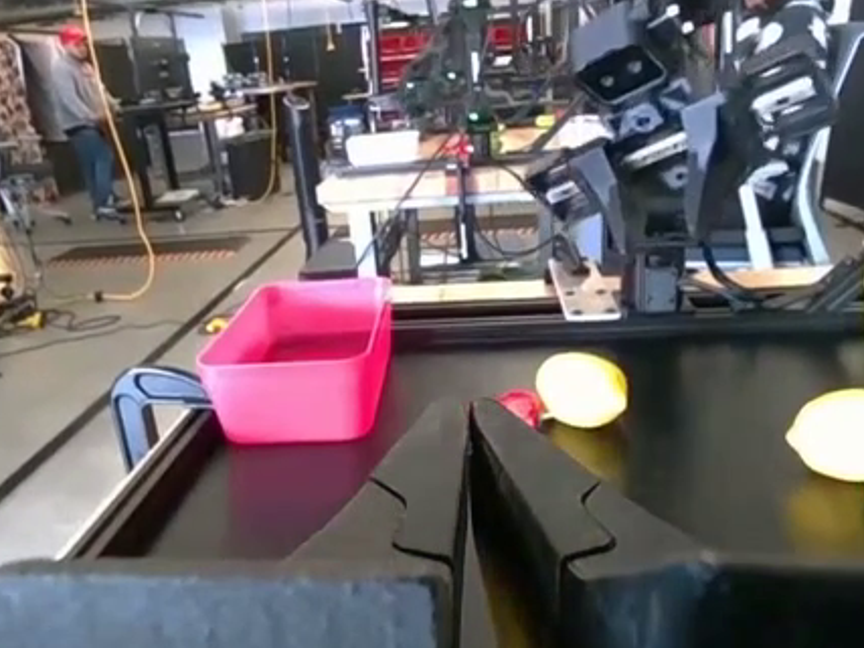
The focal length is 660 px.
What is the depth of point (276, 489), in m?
0.429
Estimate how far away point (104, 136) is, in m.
4.797
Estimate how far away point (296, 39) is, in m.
4.622
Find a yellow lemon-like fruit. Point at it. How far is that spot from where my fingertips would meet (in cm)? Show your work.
Where the fingertips would meet: pixel (472, 432), depth ≈ 11.0 cm
Yellow lemon-like fruit: pixel (858, 436), depth ≈ 37.0 cm
Forward = object depth - fingertip depth = 37.0 - 11.0 = 26.0 cm
Right of the fingertips ≈ 24.5 cm
Down from the fingertips ≈ 4.9 cm
Total distance = √(forward² + right² + down²) = √(26.0² + 24.5² + 4.9²) = 36.1 cm
